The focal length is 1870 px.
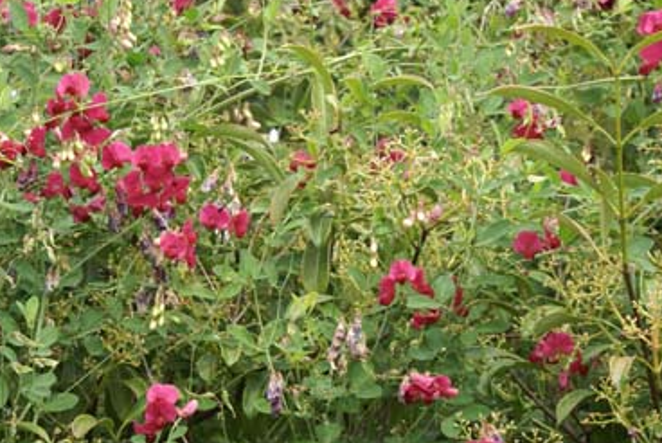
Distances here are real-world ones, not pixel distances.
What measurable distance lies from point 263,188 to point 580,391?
594 mm

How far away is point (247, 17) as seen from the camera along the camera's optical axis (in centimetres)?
285

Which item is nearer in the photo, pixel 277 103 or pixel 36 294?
pixel 36 294

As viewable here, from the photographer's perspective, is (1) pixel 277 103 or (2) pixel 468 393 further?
(1) pixel 277 103

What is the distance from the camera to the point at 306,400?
2.29 meters

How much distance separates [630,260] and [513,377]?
32 cm

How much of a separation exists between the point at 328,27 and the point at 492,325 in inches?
40.9

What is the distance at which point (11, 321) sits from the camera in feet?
7.50

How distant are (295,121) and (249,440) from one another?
0.74 meters

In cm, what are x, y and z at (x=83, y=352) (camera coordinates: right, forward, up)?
(-32, 245, -17)

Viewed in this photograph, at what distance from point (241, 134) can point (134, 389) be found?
13.8 inches

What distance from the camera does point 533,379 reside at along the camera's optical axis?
253cm

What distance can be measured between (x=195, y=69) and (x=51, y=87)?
0.19 meters

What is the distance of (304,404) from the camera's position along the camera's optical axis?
2.28 metres

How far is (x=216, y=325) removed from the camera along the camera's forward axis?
93.2 inches

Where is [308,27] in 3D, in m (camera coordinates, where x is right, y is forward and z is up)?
(-0.04, 2.96, 0.31)

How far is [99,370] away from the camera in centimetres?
238

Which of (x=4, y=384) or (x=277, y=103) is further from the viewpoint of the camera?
(x=277, y=103)

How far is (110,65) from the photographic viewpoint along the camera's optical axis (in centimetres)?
248

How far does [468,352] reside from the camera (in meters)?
2.37

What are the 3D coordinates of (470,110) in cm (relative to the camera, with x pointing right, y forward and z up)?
(18, 247, 15)
